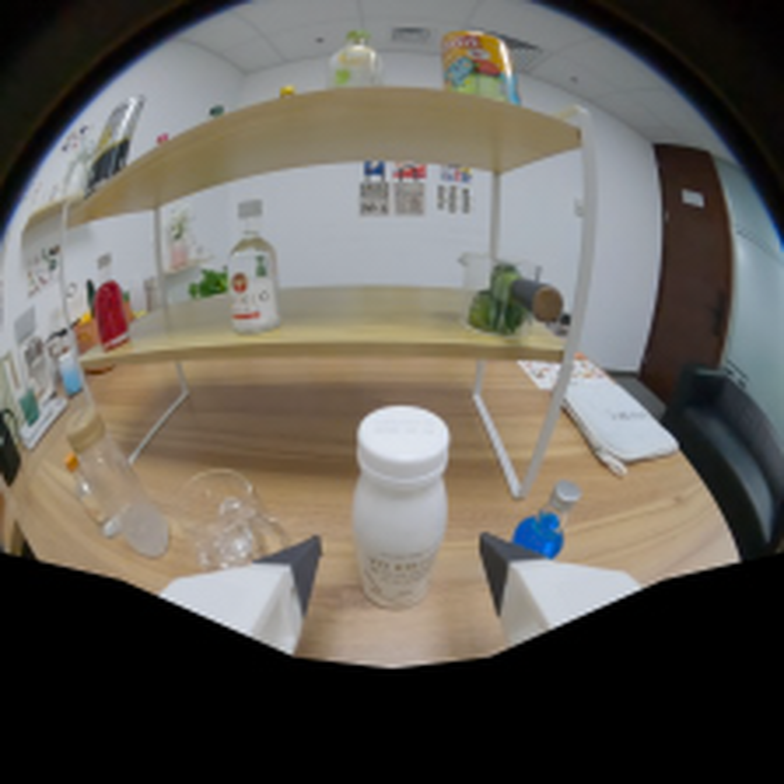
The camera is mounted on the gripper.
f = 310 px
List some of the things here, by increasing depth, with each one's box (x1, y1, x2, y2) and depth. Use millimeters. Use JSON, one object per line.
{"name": "white plastic bottle", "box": [354, 406, 448, 609], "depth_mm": 121}
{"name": "clear bottle", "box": [511, 480, 581, 560], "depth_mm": 170}
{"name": "clear bottle", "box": [228, 200, 280, 332], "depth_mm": 187}
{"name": "green plant", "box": [469, 262, 528, 336], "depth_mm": 196}
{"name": "glass pitcher", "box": [466, 256, 532, 336], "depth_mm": 196}
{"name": "glass pitcher", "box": [178, 469, 290, 570], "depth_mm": 199}
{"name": "white cloth bag", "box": [564, 378, 679, 476], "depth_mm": 355}
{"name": "green plant", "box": [168, 206, 192, 242], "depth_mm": 988}
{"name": "green plant", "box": [189, 270, 228, 298], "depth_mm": 1220}

